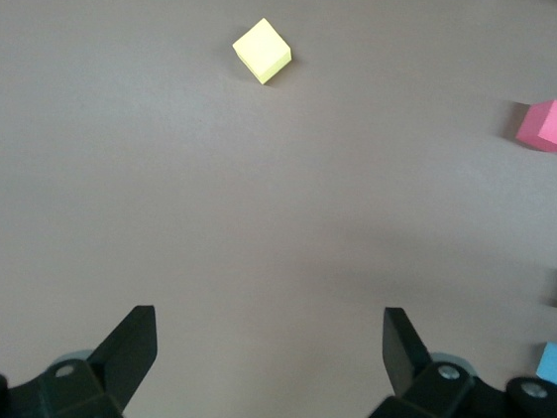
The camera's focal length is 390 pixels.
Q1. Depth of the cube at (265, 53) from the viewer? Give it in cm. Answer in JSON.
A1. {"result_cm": 57}

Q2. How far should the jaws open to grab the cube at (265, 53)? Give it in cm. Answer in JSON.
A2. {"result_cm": 6}

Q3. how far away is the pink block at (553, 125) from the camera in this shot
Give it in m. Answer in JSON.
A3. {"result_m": 0.56}

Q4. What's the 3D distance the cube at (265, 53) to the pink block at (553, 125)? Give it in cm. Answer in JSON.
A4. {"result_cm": 44}

